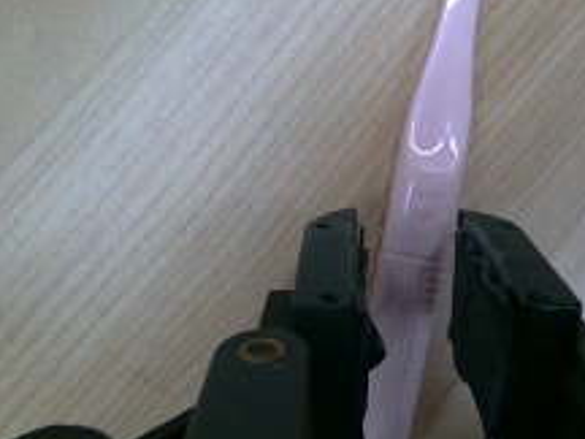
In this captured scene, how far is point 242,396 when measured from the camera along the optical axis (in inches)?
2.49

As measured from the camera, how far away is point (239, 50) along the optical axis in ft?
0.37

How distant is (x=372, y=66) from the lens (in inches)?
4.34

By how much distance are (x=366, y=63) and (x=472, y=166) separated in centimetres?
2.7

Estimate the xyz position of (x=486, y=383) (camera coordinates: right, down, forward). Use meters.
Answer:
(0.027, 0.023, 0.079)

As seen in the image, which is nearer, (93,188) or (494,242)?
(494,242)

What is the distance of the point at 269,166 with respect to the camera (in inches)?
4.51

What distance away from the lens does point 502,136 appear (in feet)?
0.36

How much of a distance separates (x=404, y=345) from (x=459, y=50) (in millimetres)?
55

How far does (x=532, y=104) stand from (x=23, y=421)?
12.1 centimetres

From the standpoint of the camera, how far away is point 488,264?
0.268 ft

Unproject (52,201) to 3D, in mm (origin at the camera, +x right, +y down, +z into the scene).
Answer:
(-46, -3, 119)

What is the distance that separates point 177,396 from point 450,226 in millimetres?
67

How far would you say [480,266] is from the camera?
83 millimetres

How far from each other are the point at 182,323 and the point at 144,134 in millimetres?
38

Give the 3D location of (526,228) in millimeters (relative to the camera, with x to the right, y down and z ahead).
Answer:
(46, 2, 113)

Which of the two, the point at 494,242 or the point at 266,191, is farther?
the point at 266,191

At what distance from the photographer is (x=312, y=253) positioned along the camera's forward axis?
8.6 cm

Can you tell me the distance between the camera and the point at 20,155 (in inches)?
4.63

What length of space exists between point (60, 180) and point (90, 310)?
26 mm
